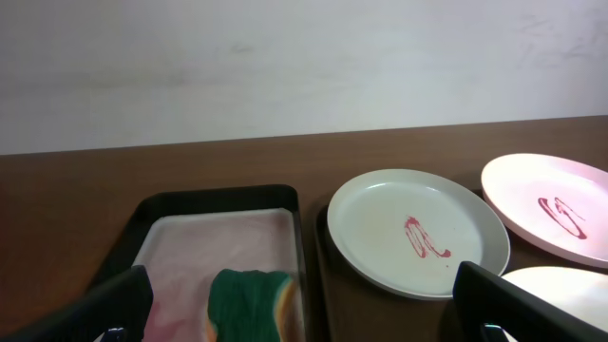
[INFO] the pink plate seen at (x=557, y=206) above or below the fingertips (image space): above
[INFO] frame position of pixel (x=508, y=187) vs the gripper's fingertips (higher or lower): higher
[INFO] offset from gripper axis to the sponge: left 4.4 centimetres, down 13.1 centimetres
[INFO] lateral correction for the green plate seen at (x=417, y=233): right
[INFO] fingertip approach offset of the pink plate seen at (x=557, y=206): 24.6 centimetres
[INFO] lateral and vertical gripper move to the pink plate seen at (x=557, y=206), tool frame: right 30.9 centimetres, down 13.0 centimetres
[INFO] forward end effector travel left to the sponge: 10.4 centimetres
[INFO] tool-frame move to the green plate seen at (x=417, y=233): right 12.6 centimetres, down 14.0 centimetres, forward 20.8 centimetres
